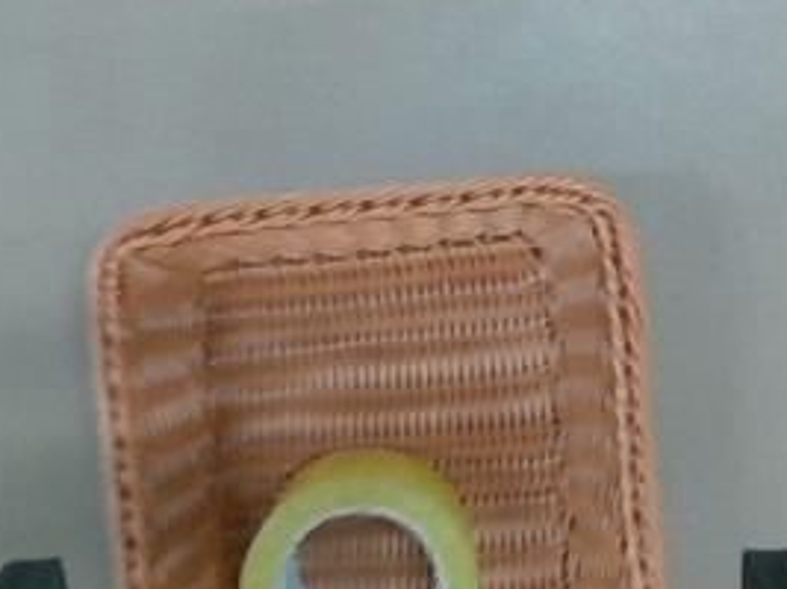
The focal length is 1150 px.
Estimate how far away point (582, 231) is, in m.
0.524
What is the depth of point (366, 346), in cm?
56.7
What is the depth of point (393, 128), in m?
0.564
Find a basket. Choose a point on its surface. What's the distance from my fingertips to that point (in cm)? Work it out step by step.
Where the fingertips would meet: at (406, 572), depth ~ 16.4 cm
Basket: at (446, 322), depth ~ 56.6 cm
Forward = object depth - fingertip depth = 56.6 - 16.4 = 40.2 cm
Right of the fingertips ~ -0.7 cm
Down from the fingertips ~ 2.2 cm
Straight-line distance = sqrt(forward**2 + right**2 + down**2) = sqrt(40.2**2 + (-0.7)**2 + 2.2**2) = 40.3 cm
